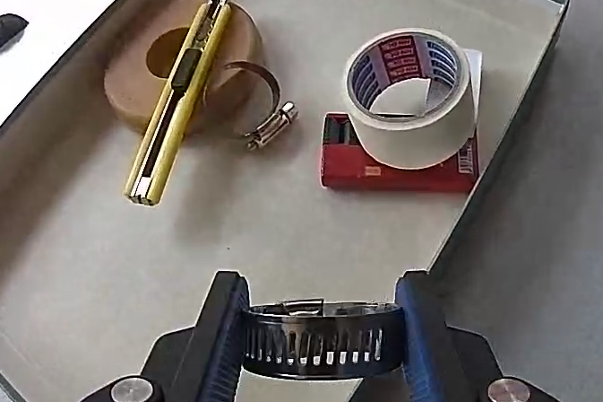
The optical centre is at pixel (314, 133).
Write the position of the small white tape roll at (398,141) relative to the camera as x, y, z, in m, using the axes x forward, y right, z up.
0.208, 0.028, 0.002
